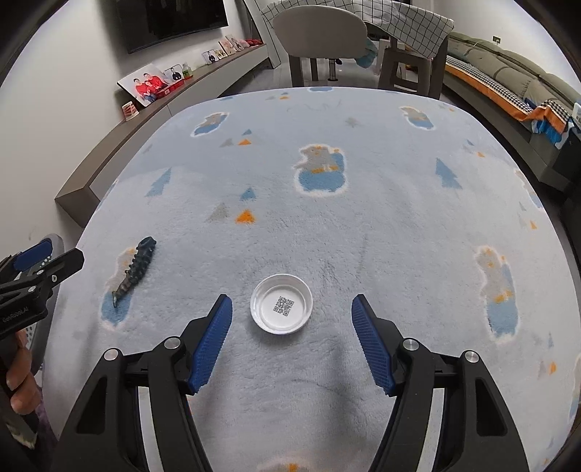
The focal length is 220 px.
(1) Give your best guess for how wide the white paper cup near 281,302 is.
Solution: 4.1 centimeters
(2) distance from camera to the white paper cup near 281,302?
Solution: 15.0 centimeters
